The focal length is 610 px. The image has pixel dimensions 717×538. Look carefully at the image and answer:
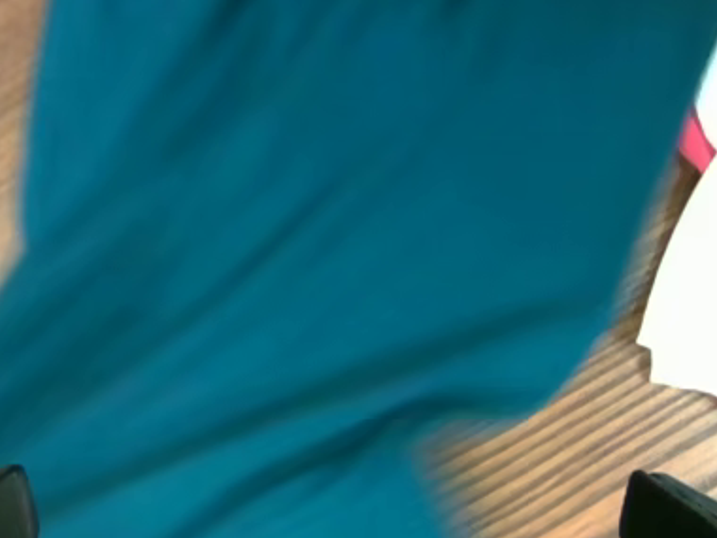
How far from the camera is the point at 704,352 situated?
0.314 meters

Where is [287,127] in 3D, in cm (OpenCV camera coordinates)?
(-4.2, -8.3, 35.9)

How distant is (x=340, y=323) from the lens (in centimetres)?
34.6

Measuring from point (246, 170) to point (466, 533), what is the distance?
0.238 meters

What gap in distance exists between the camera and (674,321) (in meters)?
0.317

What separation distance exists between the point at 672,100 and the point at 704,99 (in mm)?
15

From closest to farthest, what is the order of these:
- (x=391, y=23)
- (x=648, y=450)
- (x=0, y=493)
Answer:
1. (x=0, y=493)
2. (x=648, y=450)
3. (x=391, y=23)

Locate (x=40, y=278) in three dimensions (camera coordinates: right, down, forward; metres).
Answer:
(-0.194, 0.006, 0.367)

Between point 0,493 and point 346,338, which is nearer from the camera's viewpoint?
point 0,493

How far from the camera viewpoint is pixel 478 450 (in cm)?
33.3

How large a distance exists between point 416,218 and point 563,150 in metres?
0.089

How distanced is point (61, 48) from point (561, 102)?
0.305 m

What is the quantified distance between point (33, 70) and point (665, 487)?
41.5 centimetres

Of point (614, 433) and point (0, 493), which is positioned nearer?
point (0, 493)

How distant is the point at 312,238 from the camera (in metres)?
0.352

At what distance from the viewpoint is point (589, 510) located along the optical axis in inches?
12.76

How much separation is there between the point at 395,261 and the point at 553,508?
15.7 cm

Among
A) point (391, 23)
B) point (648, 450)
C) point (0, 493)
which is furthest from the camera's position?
point (391, 23)

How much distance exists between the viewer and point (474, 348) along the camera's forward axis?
337 mm

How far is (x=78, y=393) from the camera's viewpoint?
0.358 metres

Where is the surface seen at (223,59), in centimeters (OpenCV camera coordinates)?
(-8.1, -12.6, 36.6)

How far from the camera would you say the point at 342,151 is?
1.164ft

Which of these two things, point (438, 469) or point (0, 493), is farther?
point (438, 469)
